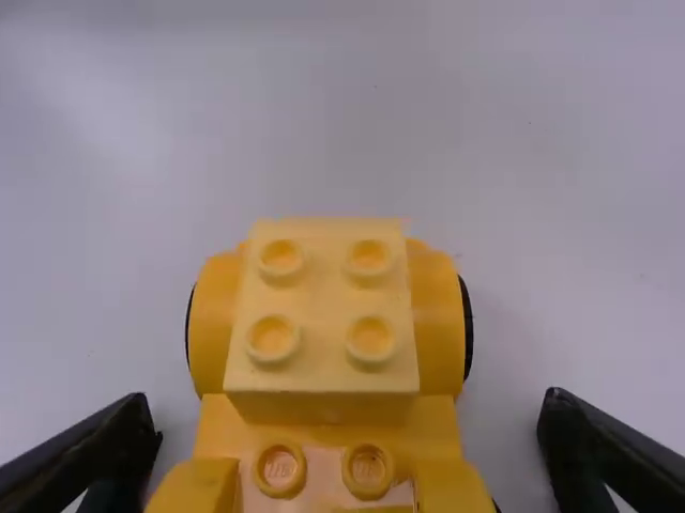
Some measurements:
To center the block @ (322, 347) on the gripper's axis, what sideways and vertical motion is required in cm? Left: 0.4 centimetres, then up: 2.9 centimetres
